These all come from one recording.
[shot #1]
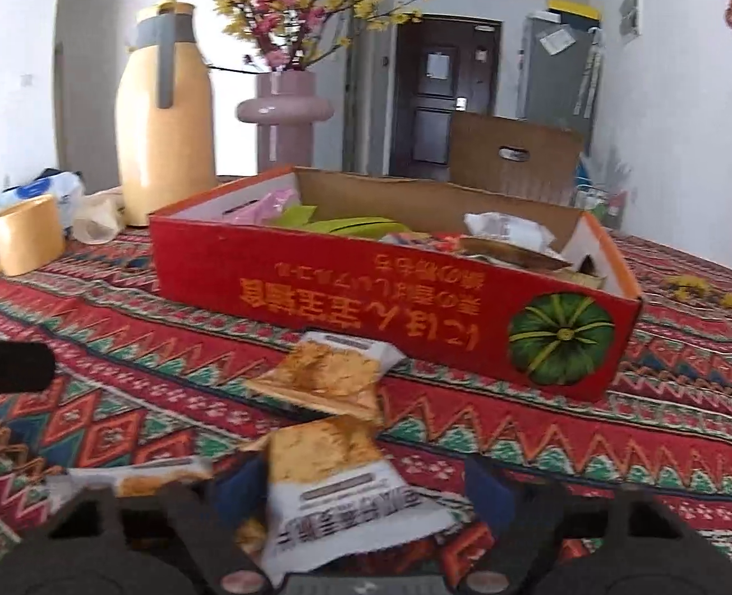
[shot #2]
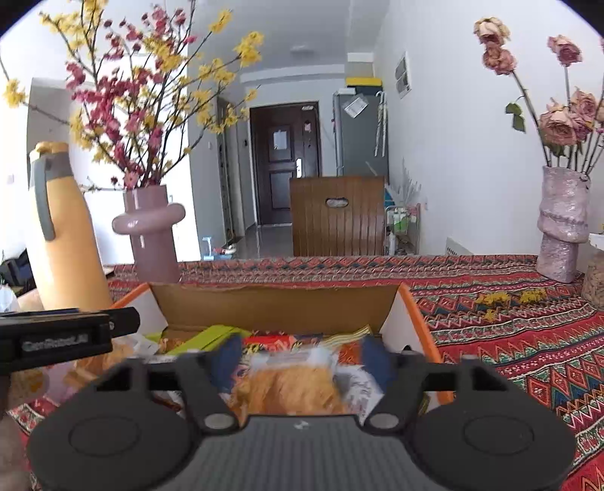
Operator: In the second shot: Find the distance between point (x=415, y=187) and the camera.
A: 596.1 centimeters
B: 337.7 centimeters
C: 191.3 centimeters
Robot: C
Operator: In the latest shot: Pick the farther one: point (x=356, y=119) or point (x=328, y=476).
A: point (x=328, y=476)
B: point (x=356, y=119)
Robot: B
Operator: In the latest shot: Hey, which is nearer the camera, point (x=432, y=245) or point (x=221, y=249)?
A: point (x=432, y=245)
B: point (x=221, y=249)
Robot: A
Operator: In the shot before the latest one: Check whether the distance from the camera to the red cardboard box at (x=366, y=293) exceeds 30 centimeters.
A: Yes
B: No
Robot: B
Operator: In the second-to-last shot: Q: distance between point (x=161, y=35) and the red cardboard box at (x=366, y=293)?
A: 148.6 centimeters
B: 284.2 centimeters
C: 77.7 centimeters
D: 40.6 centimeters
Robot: D
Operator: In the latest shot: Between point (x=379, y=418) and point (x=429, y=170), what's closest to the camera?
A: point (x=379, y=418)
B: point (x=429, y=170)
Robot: A
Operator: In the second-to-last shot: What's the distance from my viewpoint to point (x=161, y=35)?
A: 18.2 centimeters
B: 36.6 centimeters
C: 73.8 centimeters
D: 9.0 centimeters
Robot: B
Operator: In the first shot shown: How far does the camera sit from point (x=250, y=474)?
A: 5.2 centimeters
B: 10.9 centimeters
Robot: B
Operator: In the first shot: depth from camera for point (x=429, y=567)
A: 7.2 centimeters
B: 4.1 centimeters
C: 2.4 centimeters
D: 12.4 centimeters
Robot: D
